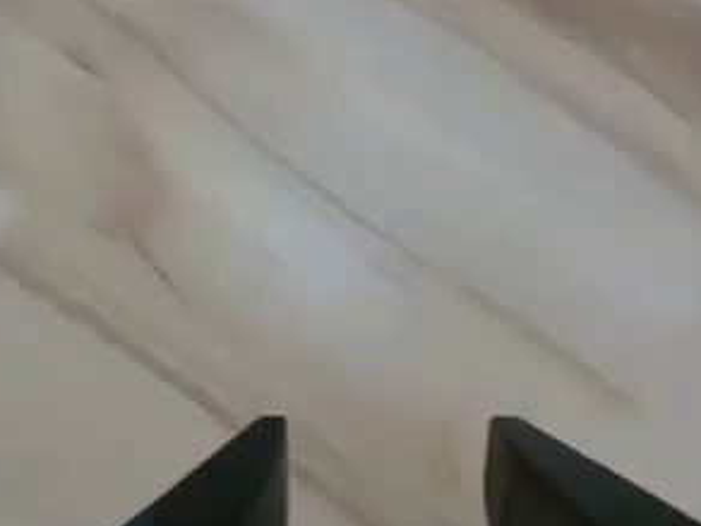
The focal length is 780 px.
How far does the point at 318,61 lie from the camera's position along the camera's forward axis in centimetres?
22.6

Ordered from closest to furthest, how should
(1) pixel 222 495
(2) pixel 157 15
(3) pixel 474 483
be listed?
(1) pixel 222 495
(3) pixel 474 483
(2) pixel 157 15

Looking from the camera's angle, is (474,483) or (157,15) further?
(157,15)

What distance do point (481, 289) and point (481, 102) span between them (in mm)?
53

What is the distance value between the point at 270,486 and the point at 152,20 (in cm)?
18.0

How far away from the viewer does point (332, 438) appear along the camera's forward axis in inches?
8.07

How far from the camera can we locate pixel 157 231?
0.709ft

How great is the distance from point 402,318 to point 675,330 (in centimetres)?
7.3

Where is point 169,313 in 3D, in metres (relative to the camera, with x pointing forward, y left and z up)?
(0.212, 0.050, -0.014)

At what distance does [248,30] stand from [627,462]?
0.518ft

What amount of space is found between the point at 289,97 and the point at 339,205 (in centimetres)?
3.5

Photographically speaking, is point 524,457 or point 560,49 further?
point 560,49

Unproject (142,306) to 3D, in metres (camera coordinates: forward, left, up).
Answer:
(0.212, 0.057, -0.012)

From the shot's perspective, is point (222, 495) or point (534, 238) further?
point (534, 238)

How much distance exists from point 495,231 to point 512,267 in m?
0.011

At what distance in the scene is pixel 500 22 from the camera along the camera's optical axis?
0.228m

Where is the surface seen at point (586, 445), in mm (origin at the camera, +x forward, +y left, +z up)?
(202, -61, -48)

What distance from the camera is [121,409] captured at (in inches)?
8.13

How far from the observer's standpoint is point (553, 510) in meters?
0.081

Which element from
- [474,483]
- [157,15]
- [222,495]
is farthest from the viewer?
[157,15]

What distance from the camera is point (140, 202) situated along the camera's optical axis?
0.218 meters

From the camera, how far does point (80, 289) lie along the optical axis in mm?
213

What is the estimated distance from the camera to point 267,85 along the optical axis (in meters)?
0.225
